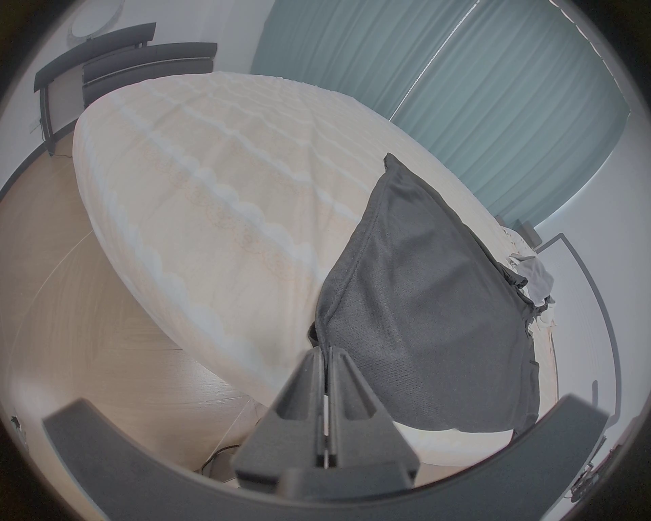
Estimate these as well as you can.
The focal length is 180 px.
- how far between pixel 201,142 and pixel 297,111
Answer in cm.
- approximately 24.9 centimeters
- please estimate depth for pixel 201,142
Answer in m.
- approximately 0.141 meters
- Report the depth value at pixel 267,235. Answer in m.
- approximately 0.123 meters
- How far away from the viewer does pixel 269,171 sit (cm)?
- approximately 16.0 centimeters
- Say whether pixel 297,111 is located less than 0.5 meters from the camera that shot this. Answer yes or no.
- yes
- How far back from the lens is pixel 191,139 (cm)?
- approximately 13.7 centimeters
